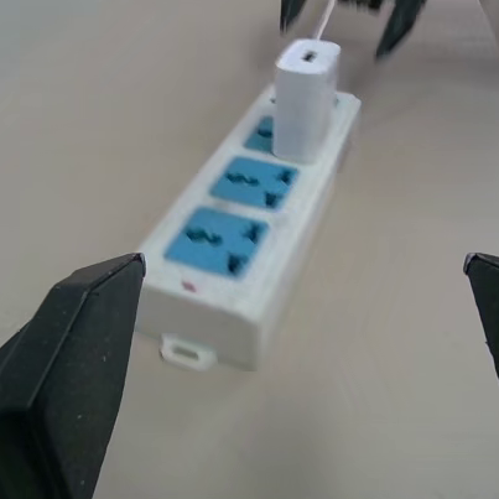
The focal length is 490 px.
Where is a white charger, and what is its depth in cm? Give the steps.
Location: (306, 99)
Edge pixels: (297, 162), (310, 39)
Span in the image = sqrt((310 - 297)^2 + (162 - 39)^2) = 124 px
Actual span ≈ 5.6 cm
Distance from the camera = focal length * actual span / span in the image = 490 * 5.6 / 124 = 22.1 cm
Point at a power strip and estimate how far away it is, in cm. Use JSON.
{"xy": [248, 222], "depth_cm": 19.8}
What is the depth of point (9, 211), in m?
0.247
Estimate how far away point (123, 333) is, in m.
0.089
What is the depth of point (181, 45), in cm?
39.6
